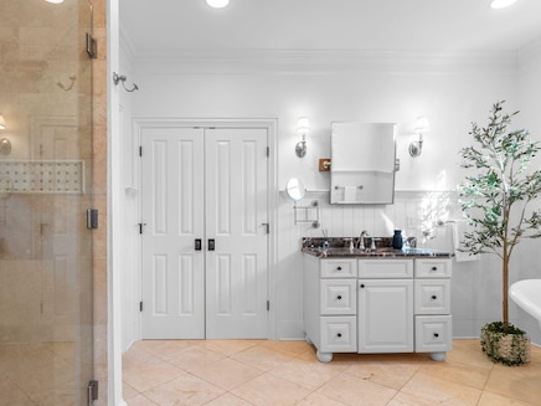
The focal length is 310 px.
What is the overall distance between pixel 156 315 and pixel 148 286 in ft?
0.99

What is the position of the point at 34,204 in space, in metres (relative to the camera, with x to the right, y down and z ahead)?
(-0.99, 0.01, 1.17)

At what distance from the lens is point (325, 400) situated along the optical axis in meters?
1.95

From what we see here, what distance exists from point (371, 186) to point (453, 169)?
2.84 ft

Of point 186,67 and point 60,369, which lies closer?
point 60,369

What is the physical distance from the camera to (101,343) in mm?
1377

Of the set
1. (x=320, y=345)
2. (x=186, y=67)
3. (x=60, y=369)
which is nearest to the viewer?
(x=60, y=369)

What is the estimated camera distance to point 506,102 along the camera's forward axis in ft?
11.3

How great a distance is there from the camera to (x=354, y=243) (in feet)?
10.1

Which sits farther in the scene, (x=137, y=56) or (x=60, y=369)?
(x=137, y=56)

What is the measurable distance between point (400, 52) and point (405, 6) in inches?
26.2

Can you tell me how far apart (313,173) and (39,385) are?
2.64 metres

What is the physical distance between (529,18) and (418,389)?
3.08 metres

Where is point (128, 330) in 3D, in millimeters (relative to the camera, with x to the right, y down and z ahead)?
(-1287, 1154, 2559)

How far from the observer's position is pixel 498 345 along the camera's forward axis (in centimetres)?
264

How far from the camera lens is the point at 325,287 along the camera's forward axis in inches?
99.8

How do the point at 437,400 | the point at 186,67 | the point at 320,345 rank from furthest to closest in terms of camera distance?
1. the point at 186,67
2. the point at 320,345
3. the point at 437,400

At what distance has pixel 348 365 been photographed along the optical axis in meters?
2.46

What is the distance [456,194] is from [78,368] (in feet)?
11.4

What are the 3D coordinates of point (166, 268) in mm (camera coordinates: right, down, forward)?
(-1023, 646, 2851)

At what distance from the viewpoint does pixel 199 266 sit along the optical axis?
289 centimetres

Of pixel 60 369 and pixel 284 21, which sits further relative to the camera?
pixel 284 21

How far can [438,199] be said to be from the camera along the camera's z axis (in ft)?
10.8
